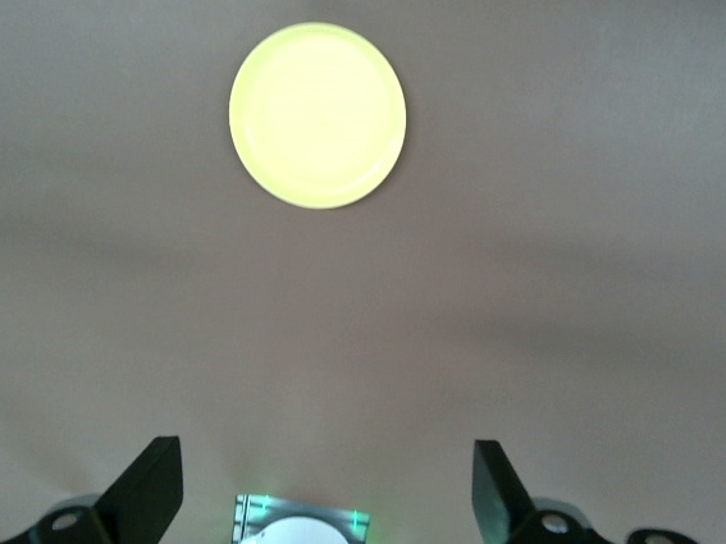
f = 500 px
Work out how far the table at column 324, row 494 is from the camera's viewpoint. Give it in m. Around 0.701 metres
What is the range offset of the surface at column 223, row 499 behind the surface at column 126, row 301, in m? Around 0.098 metres
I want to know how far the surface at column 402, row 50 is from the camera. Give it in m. Around 0.508 metres
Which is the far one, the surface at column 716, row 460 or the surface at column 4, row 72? The surface at column 716, row 460
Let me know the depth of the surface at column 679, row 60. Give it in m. Around 0.499 metres
